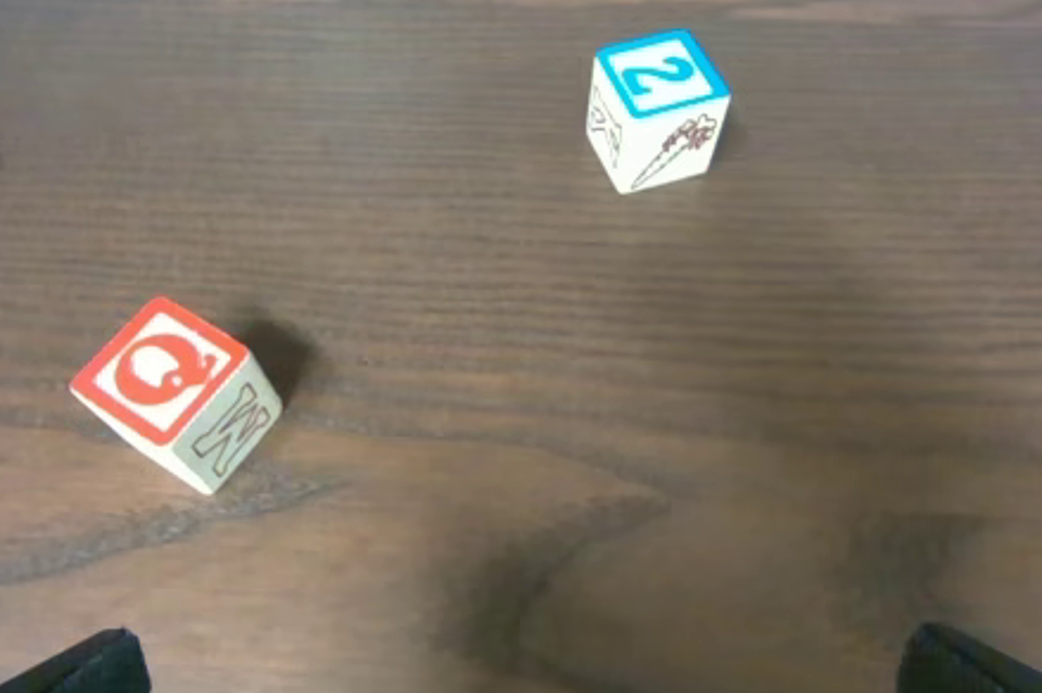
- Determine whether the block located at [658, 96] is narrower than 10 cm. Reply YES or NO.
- YES
